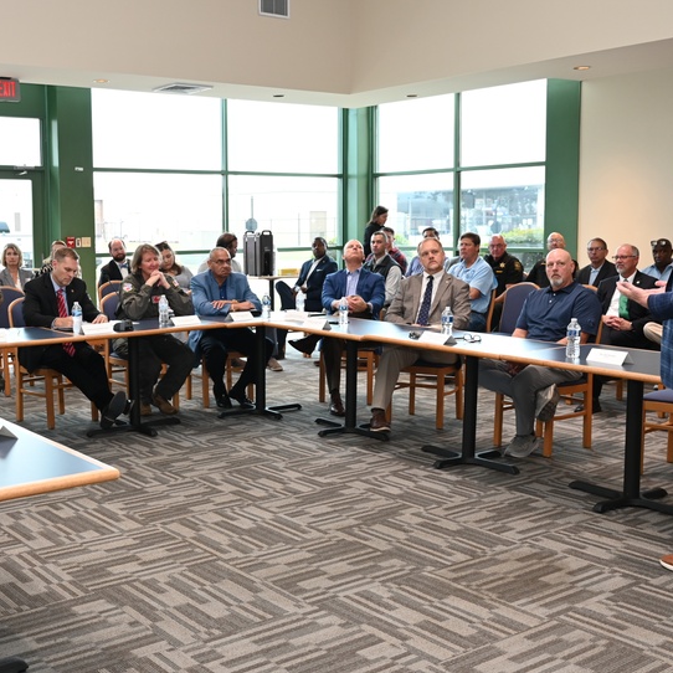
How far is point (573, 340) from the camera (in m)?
4.824
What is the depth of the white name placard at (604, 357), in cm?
452.7
